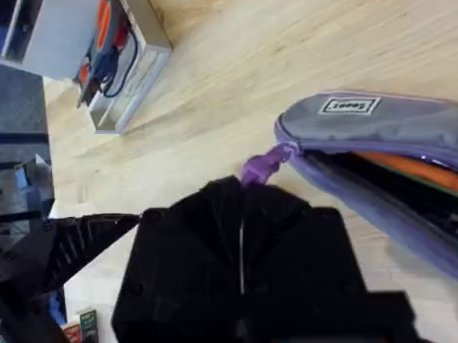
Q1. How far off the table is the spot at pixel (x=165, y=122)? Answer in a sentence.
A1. It's 0 millimetres up.

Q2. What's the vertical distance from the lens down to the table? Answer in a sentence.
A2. It's 292 millimetres up.

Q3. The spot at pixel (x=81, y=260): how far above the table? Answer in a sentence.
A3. It's 173 millimetres up.

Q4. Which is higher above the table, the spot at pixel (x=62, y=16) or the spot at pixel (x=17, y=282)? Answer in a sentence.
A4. The spot at pixel (x=17, y=282) is higher.

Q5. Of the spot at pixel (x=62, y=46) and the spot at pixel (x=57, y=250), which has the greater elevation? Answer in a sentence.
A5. The spot at pixel (x=57, y=250) is higher.

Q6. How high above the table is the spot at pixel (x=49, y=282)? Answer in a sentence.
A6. Its height is 195 millimetres.

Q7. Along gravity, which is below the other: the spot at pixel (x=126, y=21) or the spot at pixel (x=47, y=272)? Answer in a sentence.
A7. It's the spot at pixel (x=126, y=21).

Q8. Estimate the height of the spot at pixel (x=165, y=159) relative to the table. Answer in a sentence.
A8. It's 0 millimetres up.

